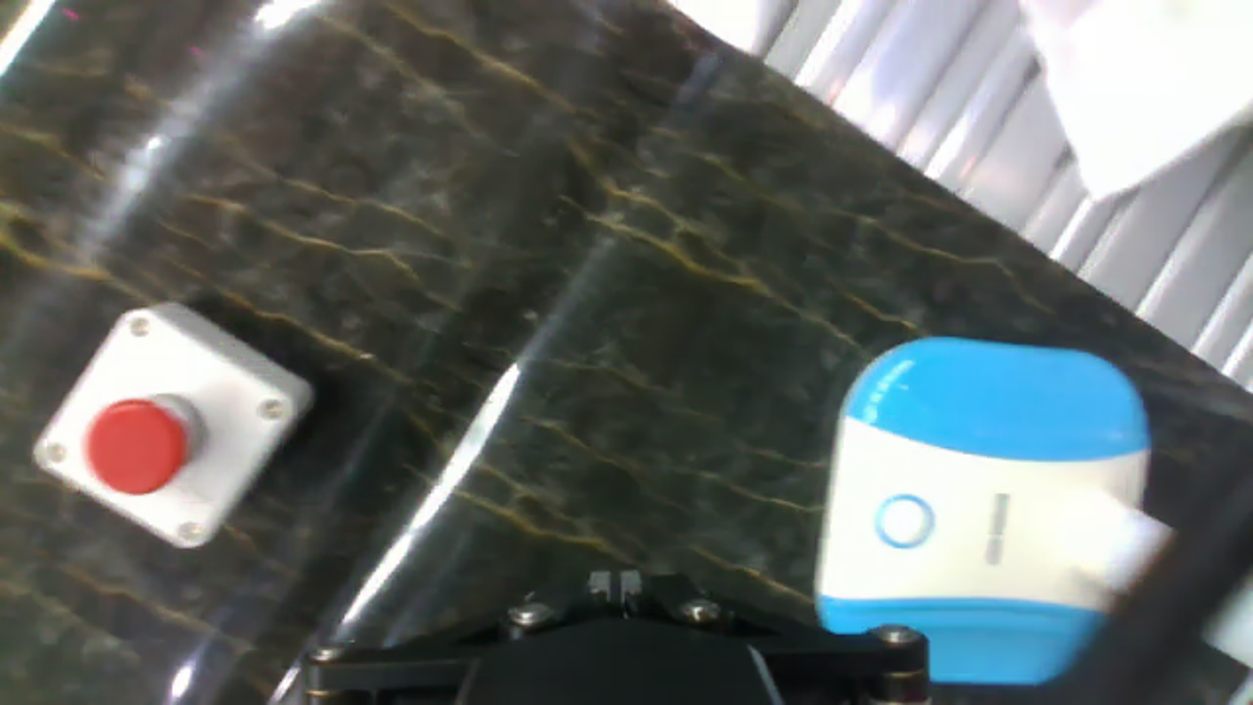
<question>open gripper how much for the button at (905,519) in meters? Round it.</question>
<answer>About 0.03 m.</answer>
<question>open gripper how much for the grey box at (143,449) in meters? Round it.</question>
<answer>About 0.07 m.</answer>
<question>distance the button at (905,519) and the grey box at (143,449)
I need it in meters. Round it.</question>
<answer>About 0.33 m.</answer>
